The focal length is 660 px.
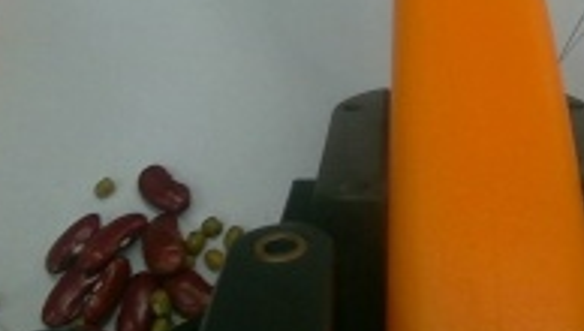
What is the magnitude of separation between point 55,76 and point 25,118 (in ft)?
0.043

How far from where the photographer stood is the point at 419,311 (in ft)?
0.225

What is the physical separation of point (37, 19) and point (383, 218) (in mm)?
145

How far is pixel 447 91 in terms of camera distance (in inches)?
3.26

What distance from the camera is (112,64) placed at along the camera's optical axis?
0.587 ft

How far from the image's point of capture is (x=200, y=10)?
0.601 feet

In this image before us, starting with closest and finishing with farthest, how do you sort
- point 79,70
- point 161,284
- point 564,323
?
1. point 564,323
2. point 161,284
3. point 79,70

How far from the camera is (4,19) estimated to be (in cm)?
19.1

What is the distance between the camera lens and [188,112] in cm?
16.9

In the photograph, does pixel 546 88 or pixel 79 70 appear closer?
pixel 546 88

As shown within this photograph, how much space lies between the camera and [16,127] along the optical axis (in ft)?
0.572

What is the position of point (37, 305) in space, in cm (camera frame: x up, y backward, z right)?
(-2.9, -15.2, -5.3)

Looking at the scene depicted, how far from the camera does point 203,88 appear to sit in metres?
0.172

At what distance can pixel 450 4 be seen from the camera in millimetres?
91

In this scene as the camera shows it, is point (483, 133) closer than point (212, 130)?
Yes

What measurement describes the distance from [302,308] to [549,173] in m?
0.033

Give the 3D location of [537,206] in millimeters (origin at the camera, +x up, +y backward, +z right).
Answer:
(-5, -72, 28)

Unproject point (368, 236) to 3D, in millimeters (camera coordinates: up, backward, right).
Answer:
(-8, -79, 9)

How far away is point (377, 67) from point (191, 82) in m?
0.048

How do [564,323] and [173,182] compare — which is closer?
[564,323]

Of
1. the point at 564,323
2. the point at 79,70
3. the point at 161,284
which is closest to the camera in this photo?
the point at 564,323

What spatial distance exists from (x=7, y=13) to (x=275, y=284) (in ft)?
0.510

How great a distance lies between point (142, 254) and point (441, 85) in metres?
0.089
